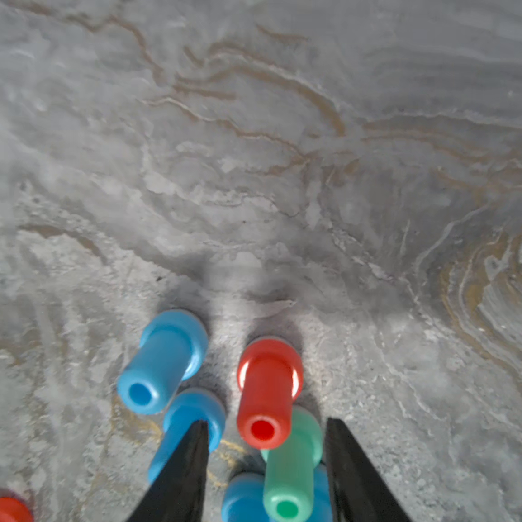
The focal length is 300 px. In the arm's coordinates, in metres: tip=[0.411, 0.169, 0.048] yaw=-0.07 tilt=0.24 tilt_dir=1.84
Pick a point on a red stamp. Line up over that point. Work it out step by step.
Red stamp: at (265, 394)
Where the gripper would land: (272, 434)
Error right in the picture ≈ -0.003 m
Error up in the picture ≈ 0.010 m
Picture right, in the arm's axes = (cos(yaw), sin(yaw)) = (cos(-0.07), sin(-0.07)) = (0.998, -0.070)
Picture up, in the arm's axes = (-sin(yaw), cos(yaw)) = (0.070, 0.998)
Move = error right * picture right + error up * picture up = -0.003 * (0.998, -0.070) + 0.010 * (0.070, 0.998) = (-0.002, 0.010) m
Target = tip + move = (0.411, 0.169) + (-0.002, 0.010) = (0.409, 0.179) m
Distance to move = sqrt((-0.002)^2 + 0.010^2) = 0.010 m
Lined up before moving (within 0.02 m)? 0.010 < 0.02, so yes
